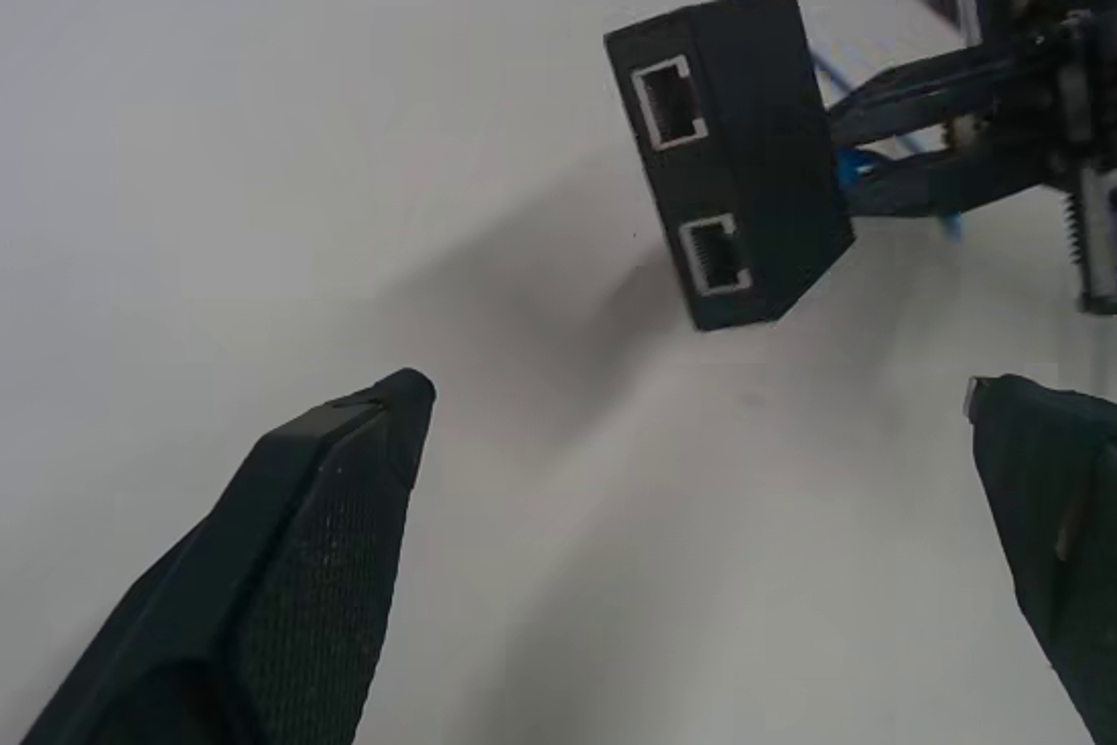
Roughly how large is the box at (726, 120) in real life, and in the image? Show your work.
Actual size ~ 5.8 cm
Edge pixels: (696, 4), (778, 318)
Size in pixels = sqrt((778 - 696)**2 + (318 - 4)**2) = 325 px
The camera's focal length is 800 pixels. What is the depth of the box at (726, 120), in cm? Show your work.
Depth = focal length * actual size / size in pixels = 800 * 5.8 / 325 = 14.3 cm
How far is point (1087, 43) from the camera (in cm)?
18.2
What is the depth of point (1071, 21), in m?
0.185
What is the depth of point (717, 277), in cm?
15.0
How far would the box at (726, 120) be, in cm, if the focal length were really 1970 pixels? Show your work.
Depth = focal length * actual size / size in pixels = 1970 * 5.8 / 325 = 35.2 cm
